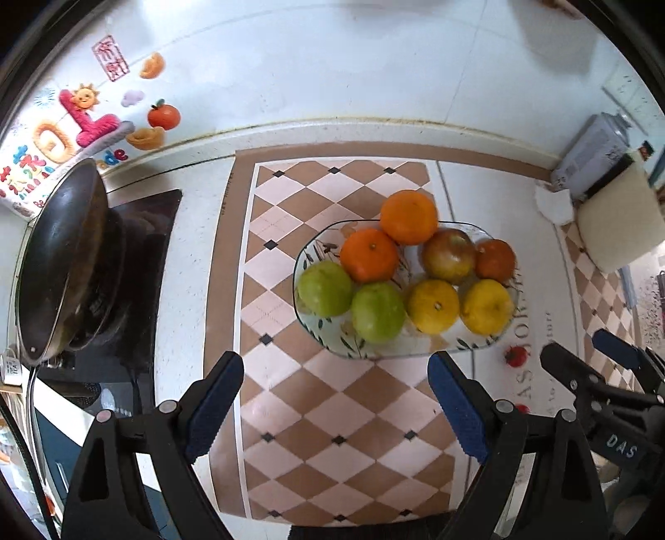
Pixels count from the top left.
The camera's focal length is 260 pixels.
Next, the distance between point <357, 384> and point <177, 202>. Give it in cm. Just the number. 38.3
Any idea how far point <397, 368> is from point <346, 494>? Give it in cm. Just the number. 17.3
From this vantage point, how far off is point <239, 158>? Give it in cm. Just the number. 36.7
Tell me if point <177, 202> is beyond 21 cm from the camera. yes
For this image, determine the depth of point <383, 114>. Give it in cm. Just the number. 32.1
Find the distance between point <229, 316> and the camera. Give it in cm. Just the number. 29.5
Are the camera and point <357, 384> separated by more than 50 cm? no
distance point <383, 114> and point <229, 316>
Give it in cm. Just the number. 36.2
